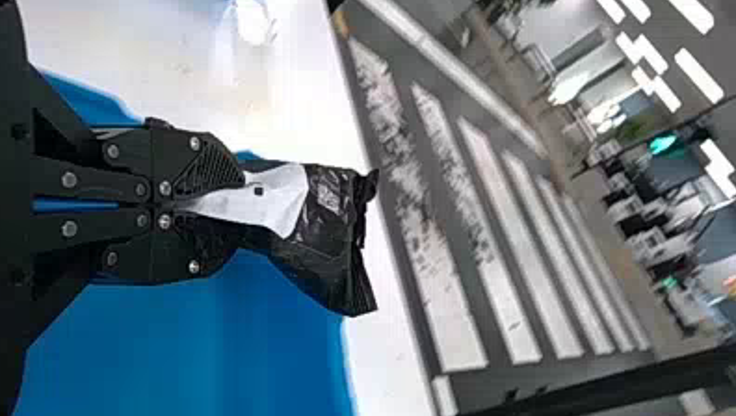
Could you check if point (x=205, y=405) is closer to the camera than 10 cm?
no

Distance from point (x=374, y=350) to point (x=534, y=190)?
462.5 cm

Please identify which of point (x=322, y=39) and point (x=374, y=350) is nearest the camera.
point (x=374, y=350)

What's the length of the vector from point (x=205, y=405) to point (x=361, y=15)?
346.0 cm

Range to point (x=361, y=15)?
327.3 cm

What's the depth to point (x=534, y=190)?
460.8 cm

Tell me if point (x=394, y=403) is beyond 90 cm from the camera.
no

